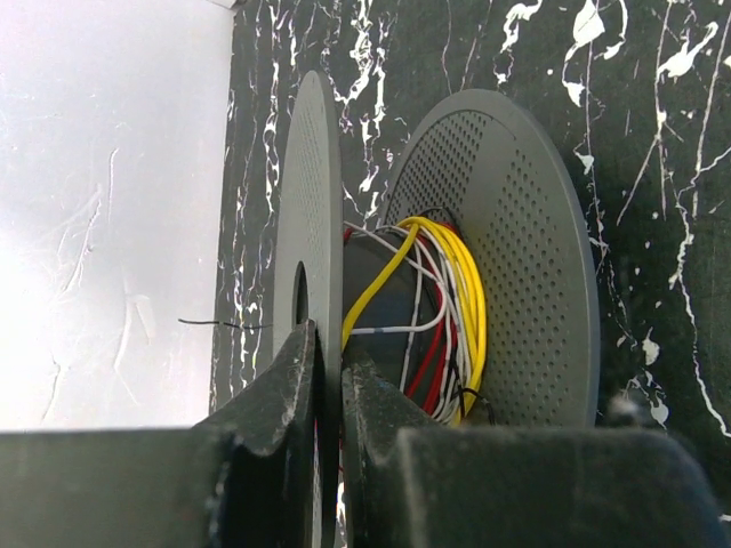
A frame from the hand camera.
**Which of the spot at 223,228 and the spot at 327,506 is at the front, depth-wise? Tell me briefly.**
It's the spot at 327,506.

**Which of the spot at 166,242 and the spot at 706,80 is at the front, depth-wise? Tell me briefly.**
It's the spot at 706,80.

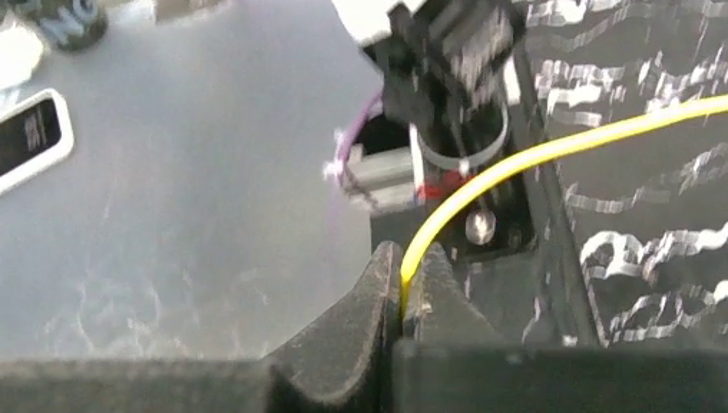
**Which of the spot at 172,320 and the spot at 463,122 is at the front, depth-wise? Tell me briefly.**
It's the spot at 463,122.

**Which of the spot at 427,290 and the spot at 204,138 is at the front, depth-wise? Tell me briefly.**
It's the spot at 427,290.

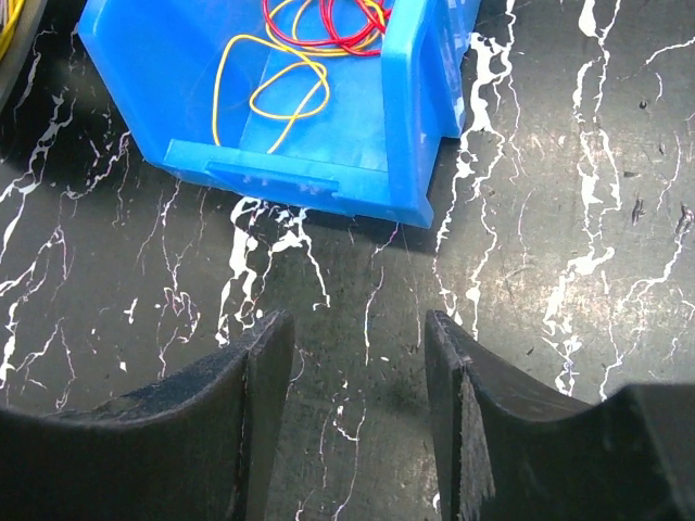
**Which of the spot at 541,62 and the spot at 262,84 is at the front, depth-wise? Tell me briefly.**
It's the spot at 541,62.

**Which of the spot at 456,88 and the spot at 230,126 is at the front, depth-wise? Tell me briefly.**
It's the spot at 456,88.

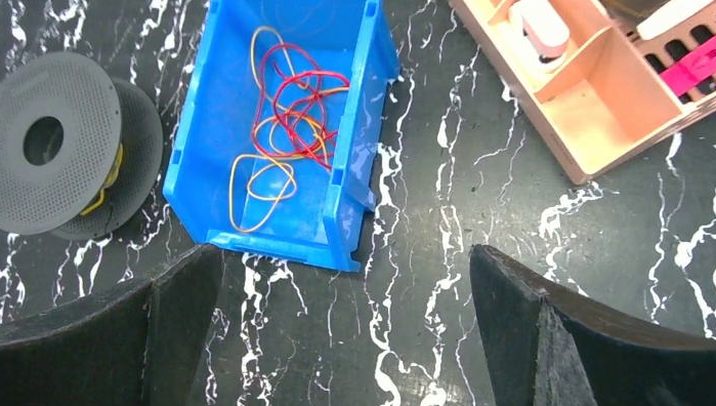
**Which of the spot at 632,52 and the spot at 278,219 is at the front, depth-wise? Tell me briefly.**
It's the spot at 632,52.

